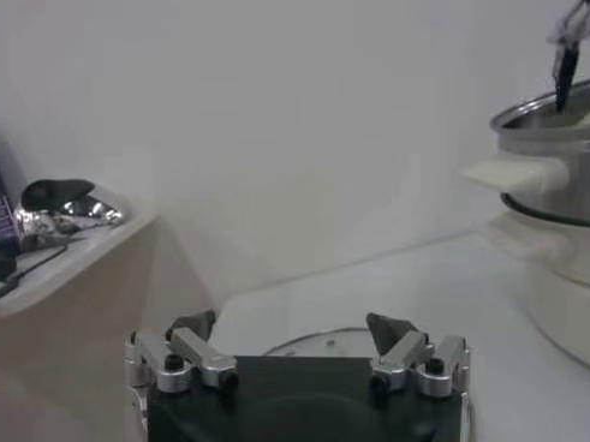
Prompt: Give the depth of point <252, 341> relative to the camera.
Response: 57.8 centimeters.

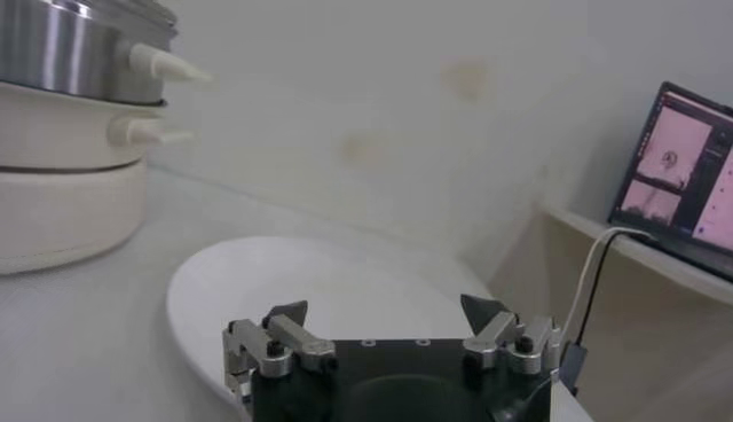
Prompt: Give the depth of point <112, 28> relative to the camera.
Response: 28.3 centimeters.

